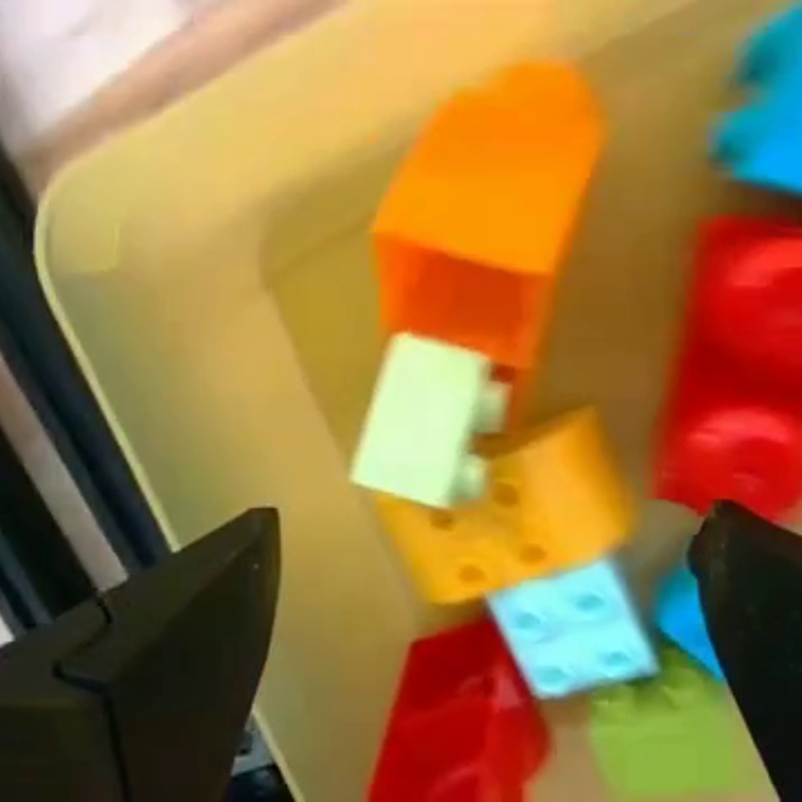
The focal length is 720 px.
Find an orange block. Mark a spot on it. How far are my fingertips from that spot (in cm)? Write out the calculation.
Where the fingertips would meet: at (485, 534), depth ≈ 11.0 cm
Orange block: at (473, 226), depth ≈ 12.5 cm
Forward = object depth - fingertip depth = 12.5 - 11.0 = 1.5 cm
Right of the fingertips ≈ -0.1 cm
Down from the fingertips ≈ -5.1 cm
Total distance = √(forward² + right² + down²) = √(1.5² + (-0.1)² + (-5.1)²) = 5.3 cm
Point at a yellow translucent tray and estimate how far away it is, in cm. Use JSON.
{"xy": [201, 237], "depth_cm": 19.7}
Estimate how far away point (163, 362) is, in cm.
21.1
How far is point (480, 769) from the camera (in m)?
0.16
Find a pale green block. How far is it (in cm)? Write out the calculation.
Location: (439, 399)
Edges: (411, 500), (455, 346)
Size in pixels = √((455 - 411)² + (500 - 346)²) = 160 px
Physical size ≈ 3.3 cm
Depth = focal length × physical size / size in pixels = 720 × 3.3 / 160 = 14.8 cm
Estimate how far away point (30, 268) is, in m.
0.21
